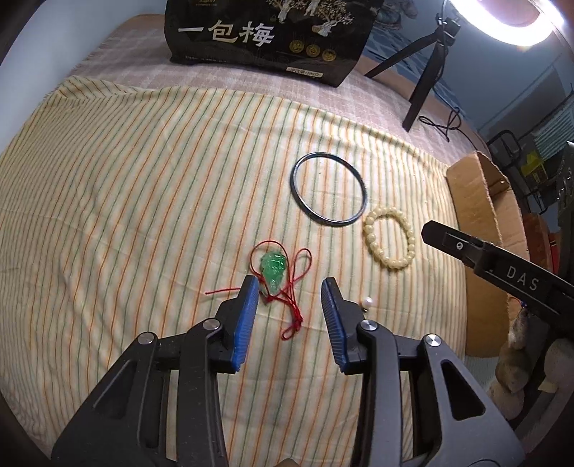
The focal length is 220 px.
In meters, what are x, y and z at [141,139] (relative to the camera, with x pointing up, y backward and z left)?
(0.073, -0.146, 0.122)

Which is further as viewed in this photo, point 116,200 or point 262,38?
point 262,38

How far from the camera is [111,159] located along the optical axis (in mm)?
132

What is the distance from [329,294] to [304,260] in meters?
0.052

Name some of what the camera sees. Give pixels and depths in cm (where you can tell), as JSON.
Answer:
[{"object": "small pearl earring", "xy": [368, 303], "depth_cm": 15.2}, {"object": "red cord", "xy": [273, 269]}, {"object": "black printed bag", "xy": [269, 34]}, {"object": "dark thin bangle", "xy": [329, 189]}, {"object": "ring light", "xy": [502, 21]}]

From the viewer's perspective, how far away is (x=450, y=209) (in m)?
0.231

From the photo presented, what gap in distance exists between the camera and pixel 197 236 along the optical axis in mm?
138

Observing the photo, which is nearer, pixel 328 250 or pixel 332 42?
pixel 328 250

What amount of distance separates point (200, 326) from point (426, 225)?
0.163 metres

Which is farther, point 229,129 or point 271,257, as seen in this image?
point 229,129

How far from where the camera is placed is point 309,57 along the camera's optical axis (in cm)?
20.7

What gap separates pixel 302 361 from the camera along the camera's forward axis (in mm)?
130

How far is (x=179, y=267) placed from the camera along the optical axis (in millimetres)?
128

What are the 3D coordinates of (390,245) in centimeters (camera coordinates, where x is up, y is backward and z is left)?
(-1.7, -18.0, -9.1)

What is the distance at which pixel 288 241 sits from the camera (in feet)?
0.513

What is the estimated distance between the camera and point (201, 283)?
0.424 ft

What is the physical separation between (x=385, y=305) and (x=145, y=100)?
11.32 inches

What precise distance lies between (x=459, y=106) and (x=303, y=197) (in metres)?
0.851
